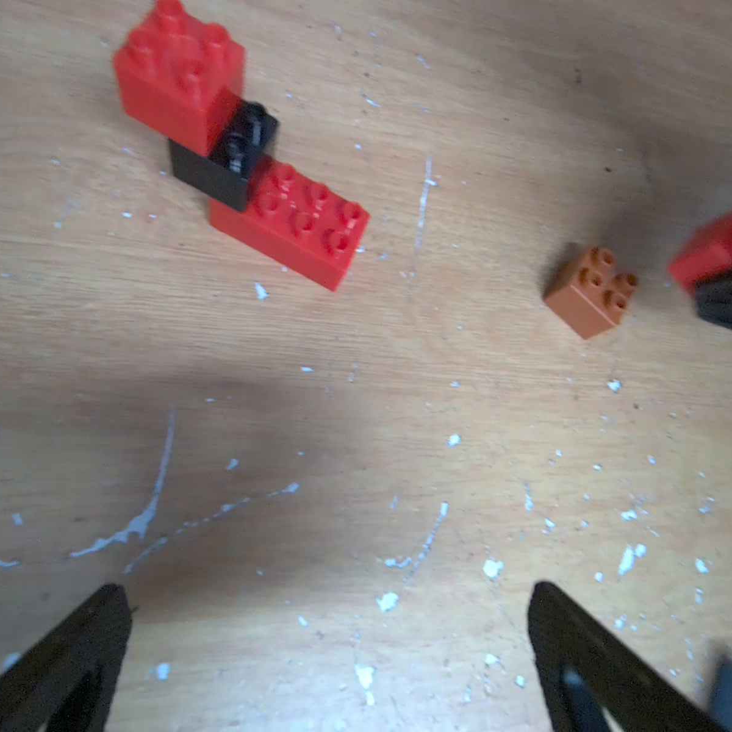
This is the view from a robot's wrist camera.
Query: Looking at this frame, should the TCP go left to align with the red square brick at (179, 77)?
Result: yes
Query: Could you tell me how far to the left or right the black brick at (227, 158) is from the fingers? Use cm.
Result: 3.3 cm left, more or less.
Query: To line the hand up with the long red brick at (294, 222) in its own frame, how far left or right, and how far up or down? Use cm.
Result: In gripper coordinates, pointing the fingers straight at the long red brick at (294, 222) calls for a shift of 1.0 cm left and 6.3 cm up.
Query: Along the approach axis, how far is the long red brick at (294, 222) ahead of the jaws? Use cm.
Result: The long red brick at (294, 222) is 11.3 cm ahead.
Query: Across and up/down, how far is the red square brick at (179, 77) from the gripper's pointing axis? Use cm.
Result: In the gripper frame, pointing the fingers straight at the red square brick at (179, 77) calls for a shift of 4.4 cm left and 10.7 cm up.
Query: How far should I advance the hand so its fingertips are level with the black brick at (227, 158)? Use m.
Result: Roughly 0.104 m ahead of the tips.
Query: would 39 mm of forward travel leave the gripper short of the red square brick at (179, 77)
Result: yes
